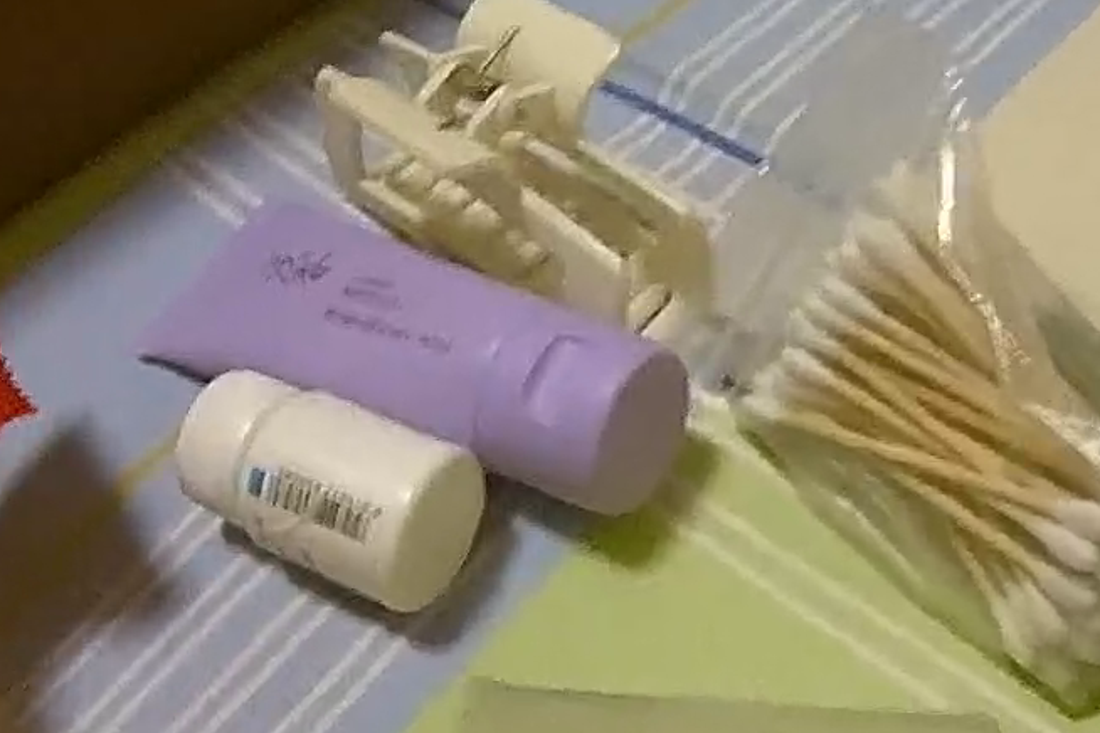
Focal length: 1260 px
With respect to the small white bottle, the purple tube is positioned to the right in the frame.
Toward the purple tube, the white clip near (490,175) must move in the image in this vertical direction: down.
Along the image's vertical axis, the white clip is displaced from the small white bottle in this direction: up.
